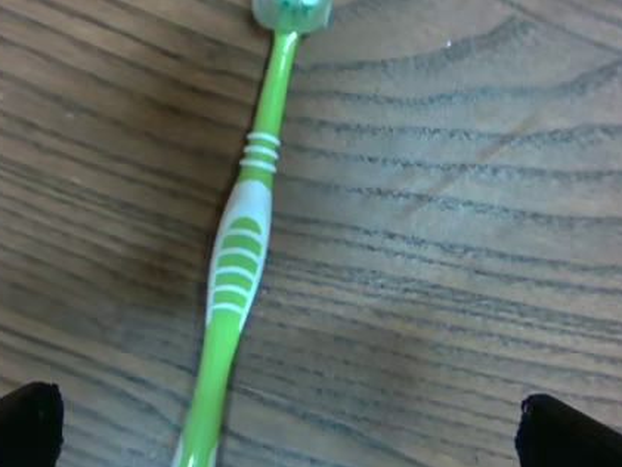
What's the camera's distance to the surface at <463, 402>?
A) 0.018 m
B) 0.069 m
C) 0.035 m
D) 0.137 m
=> D
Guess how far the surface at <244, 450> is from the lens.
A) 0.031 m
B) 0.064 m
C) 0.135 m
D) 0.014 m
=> C
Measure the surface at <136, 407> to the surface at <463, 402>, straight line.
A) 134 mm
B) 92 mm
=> B
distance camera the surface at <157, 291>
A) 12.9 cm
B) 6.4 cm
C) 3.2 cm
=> A
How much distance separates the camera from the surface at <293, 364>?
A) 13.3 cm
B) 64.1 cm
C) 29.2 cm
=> A
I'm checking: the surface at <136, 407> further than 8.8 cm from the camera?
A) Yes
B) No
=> A
